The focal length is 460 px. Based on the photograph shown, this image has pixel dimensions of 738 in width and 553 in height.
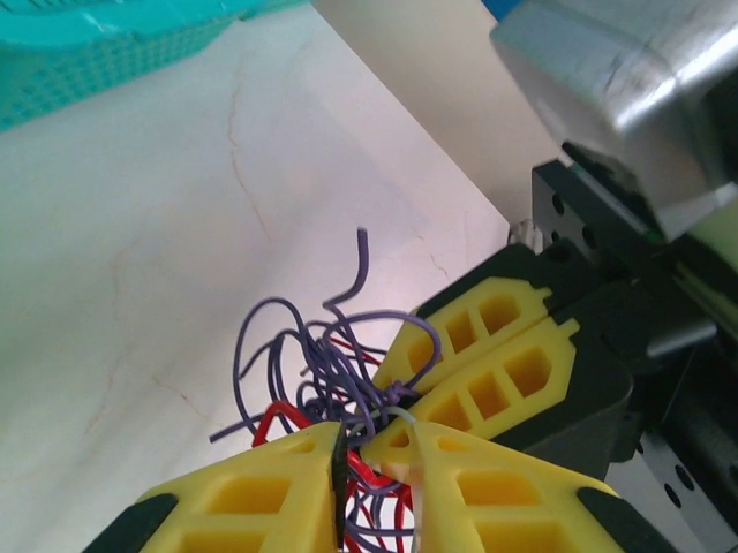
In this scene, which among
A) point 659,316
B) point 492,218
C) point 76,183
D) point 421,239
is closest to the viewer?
point 659,316

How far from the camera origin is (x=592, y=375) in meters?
0.100

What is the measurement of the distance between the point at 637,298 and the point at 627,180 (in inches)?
1.52

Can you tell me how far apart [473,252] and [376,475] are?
0.389 m

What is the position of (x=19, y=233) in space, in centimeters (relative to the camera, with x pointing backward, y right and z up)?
(-20.7, -16.2, 2.0)

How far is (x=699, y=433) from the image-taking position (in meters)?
0.109

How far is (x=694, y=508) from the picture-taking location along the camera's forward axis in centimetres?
11.6

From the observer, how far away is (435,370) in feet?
0.407

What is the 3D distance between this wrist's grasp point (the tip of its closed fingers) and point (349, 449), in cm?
3.4

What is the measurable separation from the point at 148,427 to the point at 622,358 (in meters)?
0.197

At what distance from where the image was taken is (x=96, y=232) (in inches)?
9.11

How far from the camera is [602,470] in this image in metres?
0.117

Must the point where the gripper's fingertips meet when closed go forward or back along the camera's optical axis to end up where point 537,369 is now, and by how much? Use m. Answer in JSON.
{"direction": "forward", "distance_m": 0.020}

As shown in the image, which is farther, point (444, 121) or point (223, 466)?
point (444, 121)

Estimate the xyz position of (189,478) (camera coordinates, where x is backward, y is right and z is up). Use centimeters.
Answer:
(-6.9, -2.8, -3.1)

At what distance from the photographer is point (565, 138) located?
97mm

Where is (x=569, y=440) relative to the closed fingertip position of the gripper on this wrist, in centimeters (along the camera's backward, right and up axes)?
(-0.6, 4.3, -0.2)

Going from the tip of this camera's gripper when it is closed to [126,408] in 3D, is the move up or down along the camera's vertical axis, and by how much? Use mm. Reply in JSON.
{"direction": "down", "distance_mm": 25}

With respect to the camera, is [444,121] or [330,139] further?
[444,121]

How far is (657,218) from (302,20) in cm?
49.2

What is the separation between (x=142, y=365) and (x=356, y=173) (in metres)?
0.259

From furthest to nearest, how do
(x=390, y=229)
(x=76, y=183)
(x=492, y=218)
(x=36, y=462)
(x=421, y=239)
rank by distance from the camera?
(x=492, y=218), (x=421, y=239), (x=390, y=229), (x=76, y=183), (x=36, y=462)

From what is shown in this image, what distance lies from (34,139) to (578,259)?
0.262 m

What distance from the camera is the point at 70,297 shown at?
0.209 meters

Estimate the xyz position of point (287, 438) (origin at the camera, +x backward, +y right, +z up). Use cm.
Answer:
(-8.3, -1.5, -3.0)

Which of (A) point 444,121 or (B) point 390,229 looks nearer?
(B) point 390,229

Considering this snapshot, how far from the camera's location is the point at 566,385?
0.335 feet
